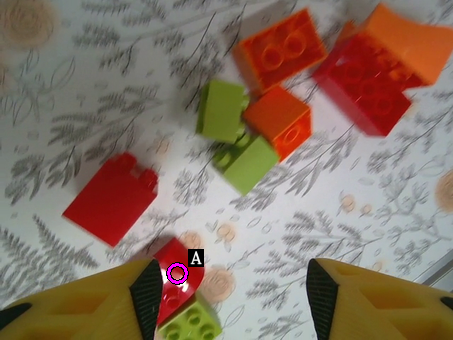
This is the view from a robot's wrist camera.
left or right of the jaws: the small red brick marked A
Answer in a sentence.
The small red brick marked A is positioned to the gripper's left.
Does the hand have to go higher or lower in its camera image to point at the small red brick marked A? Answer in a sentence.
In the camera picture, the vertical way to aim at the small red brick marked A is down.
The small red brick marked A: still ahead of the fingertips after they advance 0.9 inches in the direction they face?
Yes
